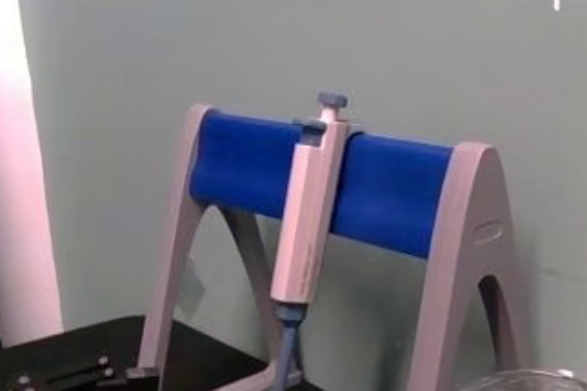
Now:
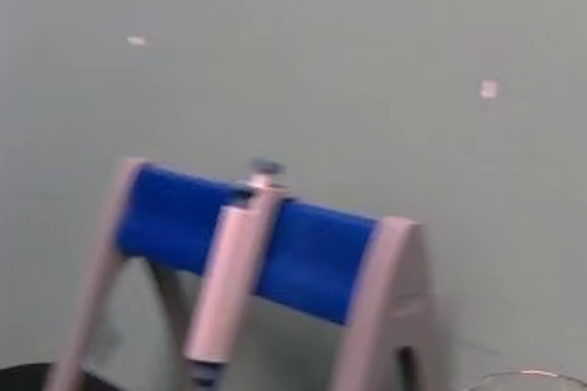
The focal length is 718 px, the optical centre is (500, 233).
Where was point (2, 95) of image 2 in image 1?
[69, 57]
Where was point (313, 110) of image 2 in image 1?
[373, 40]
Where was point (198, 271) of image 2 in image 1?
[276, 213]
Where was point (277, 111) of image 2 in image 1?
[336, 46]
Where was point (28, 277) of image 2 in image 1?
[113, 234]
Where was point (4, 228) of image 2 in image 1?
[86, 188]
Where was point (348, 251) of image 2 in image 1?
[421, 182]
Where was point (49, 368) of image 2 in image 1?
[141, 319]
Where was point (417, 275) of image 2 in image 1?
[495, 201]
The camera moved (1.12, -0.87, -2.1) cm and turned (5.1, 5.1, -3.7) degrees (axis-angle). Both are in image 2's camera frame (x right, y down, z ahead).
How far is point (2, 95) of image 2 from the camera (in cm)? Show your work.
In image 1: (69, 57)
Lens distortion: too large to triangulate
Estimated depth ≈ 86.7 cm
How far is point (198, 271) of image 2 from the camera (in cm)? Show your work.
In image 1: (276, 213)
Lens distortion: small
Without the rotation = (276, 213) rotated by (-5.1, -5.1, 3.7) degrees = (203, 260)
Shift in y = 260 − 271 = -11 px
Pixels from centre = 260 − 233 = 27 px
Depth = (focal length × move down − pixels from centre × move ahead) / shift = (718 × (-0.87) − 27 × (-2.1)) / (-11) = (-624.66 − (-56.7)) / (-11) = -567.96 / (-11) = 51.6 cm
